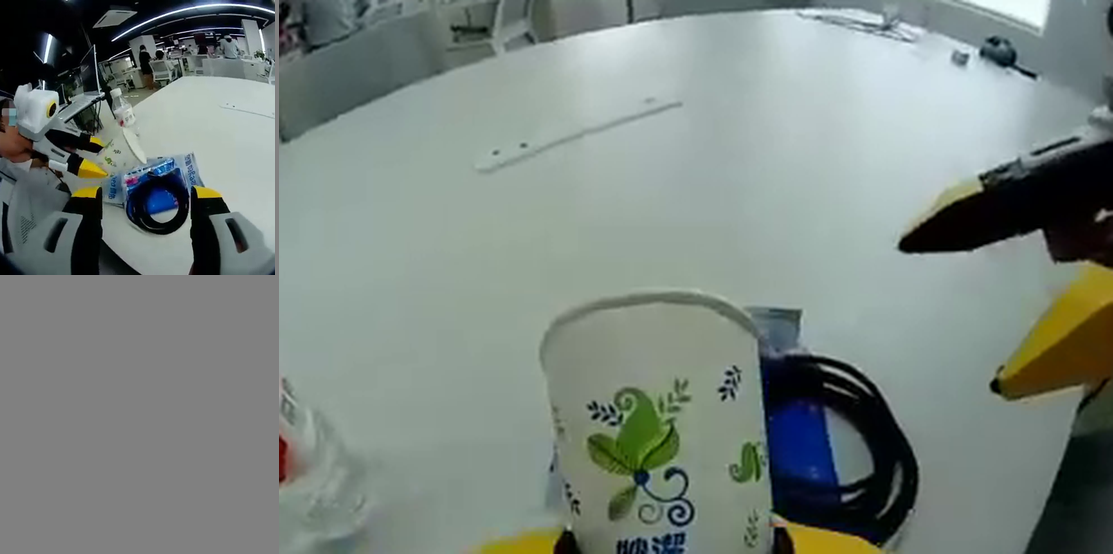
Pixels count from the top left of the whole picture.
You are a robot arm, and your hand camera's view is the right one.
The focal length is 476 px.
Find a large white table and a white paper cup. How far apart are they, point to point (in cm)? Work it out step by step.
Large white table: pixel (682, 196), depth: about 41.6 cm
White paper cup: pixel (658, 456), depth: about 10.3 cm
Offset in the image plane: about 14.6 cm
Depth offset = 41.6 - 10.3 = 31.3 cm
Total distance = sqrt(offset in the image plane^2 + depth offset^2) = sqrt(14.6^2 + 31.3^2) = 34.5 cm
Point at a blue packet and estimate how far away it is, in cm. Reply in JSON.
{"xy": [794, 465], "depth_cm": 21.1}
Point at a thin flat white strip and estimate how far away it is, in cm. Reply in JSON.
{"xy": [576, 133], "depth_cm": 52.4}
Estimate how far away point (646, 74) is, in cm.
70.3
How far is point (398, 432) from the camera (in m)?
0.244
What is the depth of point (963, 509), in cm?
20.5
